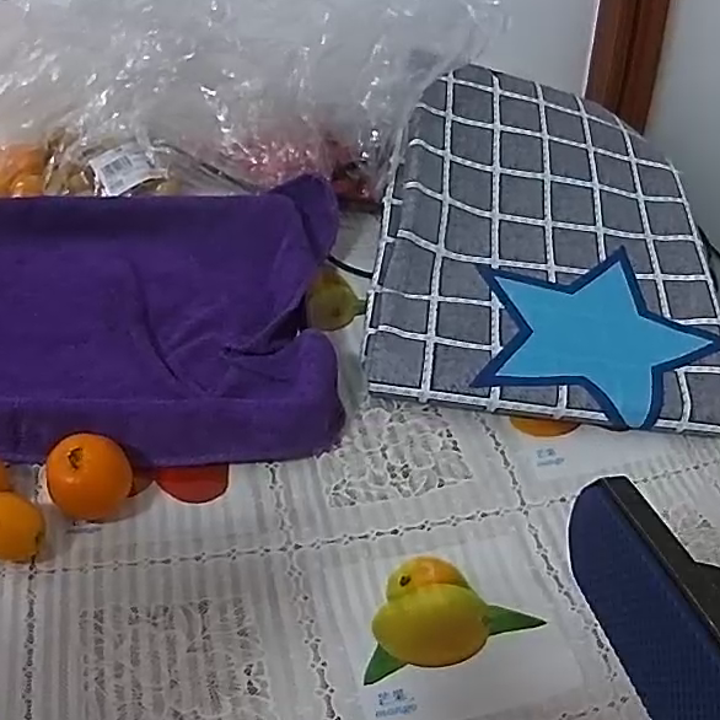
3 inches of clearance, enough for the oranges? (Y/N)
Y.

